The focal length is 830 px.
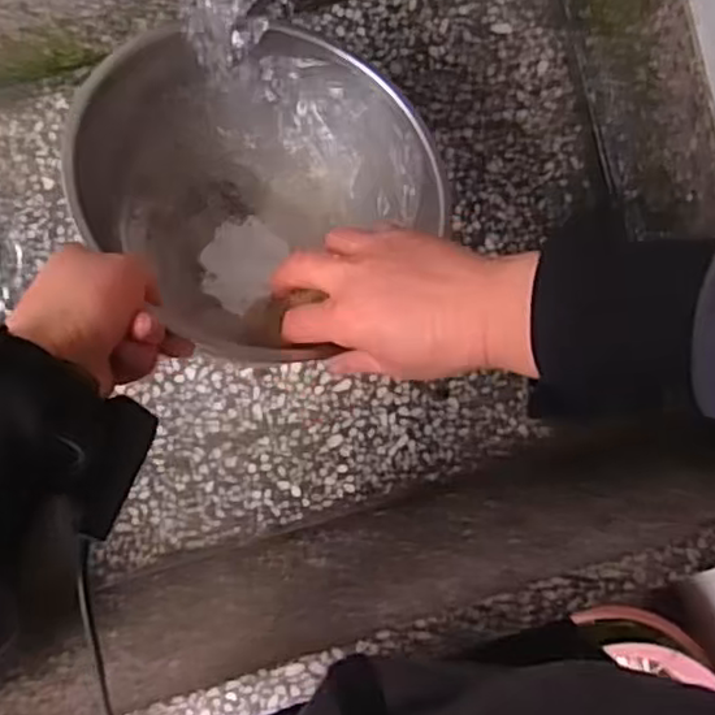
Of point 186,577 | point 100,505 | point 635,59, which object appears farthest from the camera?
point 186,577

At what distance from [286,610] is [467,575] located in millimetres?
122

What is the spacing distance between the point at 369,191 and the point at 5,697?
1.335 ft

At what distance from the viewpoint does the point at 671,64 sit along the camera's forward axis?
0.57m

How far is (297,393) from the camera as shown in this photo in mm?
695

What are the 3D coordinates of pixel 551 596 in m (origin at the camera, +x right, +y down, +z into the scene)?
(0.116, 0.142, 0.520)

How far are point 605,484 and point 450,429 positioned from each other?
135 millimetres

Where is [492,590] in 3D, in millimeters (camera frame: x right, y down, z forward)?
(82, 142, 527)

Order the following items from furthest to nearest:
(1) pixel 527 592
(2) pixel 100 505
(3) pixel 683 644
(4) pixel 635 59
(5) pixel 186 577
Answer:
(3) pixel 683 644, (5) pixel 186 577, (4) pixel 635 59, (1) pixel 527 592, (2) pixel 100 505

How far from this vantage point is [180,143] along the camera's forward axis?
548mm

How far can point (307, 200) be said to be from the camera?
55.2 centimetres

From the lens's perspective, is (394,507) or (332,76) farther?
(394,507)

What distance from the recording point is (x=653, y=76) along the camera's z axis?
0.60 meters

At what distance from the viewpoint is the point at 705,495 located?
569mm

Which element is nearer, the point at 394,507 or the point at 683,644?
the point at 394,507

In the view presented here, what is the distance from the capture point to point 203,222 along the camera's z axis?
54.8cm

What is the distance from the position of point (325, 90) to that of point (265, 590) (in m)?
0.35

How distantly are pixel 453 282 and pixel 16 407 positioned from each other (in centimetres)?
20.5

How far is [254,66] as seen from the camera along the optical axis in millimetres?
551

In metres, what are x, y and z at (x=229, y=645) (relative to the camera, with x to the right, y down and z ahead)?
(-0.081, 0.179, 0.537)

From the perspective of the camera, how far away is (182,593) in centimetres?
64.2

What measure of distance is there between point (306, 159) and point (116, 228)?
0.13 metres
